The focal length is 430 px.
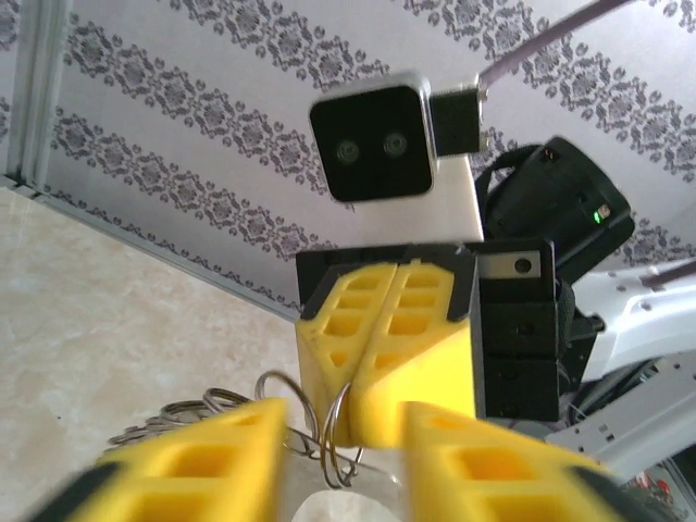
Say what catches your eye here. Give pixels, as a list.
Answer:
- keyring (335, 435)

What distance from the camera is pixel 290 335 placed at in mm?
632

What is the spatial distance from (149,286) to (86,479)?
0.559m

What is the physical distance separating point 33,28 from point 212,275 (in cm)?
40.8

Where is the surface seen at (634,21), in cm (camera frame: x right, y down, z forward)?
(35.2, -29.2, 50.7)

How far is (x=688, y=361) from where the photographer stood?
0.377m

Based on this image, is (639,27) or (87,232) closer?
(639,27)

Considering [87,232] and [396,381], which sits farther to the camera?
[87,232]

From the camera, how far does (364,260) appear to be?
16.8cm

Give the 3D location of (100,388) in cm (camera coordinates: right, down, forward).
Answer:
(-24.4, 12.6, 43.1)

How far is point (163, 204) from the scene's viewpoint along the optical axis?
0.684 m

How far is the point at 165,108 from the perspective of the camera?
60.9cm

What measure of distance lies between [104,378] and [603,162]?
2.237ft

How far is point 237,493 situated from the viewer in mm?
58

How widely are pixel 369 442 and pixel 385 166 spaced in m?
0.100

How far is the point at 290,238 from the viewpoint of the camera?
691mm

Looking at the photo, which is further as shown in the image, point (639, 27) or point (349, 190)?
point (639, 27)

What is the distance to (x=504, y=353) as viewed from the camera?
0.529 feet
